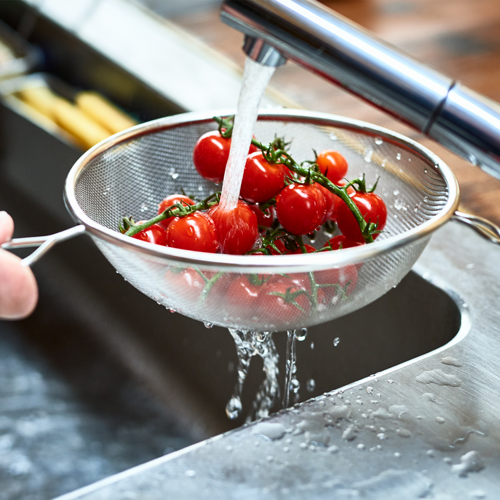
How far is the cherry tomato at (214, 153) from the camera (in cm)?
64.1
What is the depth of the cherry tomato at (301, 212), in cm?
57.4
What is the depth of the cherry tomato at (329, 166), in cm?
64.1
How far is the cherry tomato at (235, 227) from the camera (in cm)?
56.5
